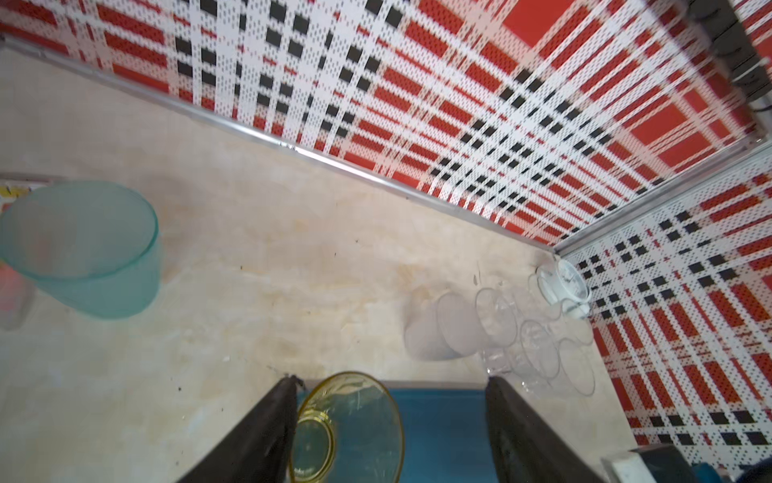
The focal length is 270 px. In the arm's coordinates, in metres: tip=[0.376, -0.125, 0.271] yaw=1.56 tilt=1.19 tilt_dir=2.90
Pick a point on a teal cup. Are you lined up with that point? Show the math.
Teal cup: pixel (79, 232)
Going straight down, the gripper lands at: (263, 438)
Gap right in the picture: about -0.171 m
Gap up in the picture: about 0.102 m
Picture right, in the arm's axes = (cos(yaw), sin(yaw)) = (cos(1.56), sin(1.56)) = (0.011, 1.000)
Picture up, in the arm's axes = (-sin(yaw), cos(yaw)) = (-1.000, 0.011)
Move = gap right * picture right + gap up * picture up = -0.171 * (0.011, 1.000) + 0.102 * (-1.000, 0.011) = (-0.104, -0.170) m
Target = tip + move = (0.376, -0.125) + (-0.104, -0.170) = (0.272, -0.295) m
Distance to move = sqrt((-0.104)^2 + (-0.170)^2) = 0.199 m
Lined up (within 0.02 m)? 0.199 >= 0.02, so no
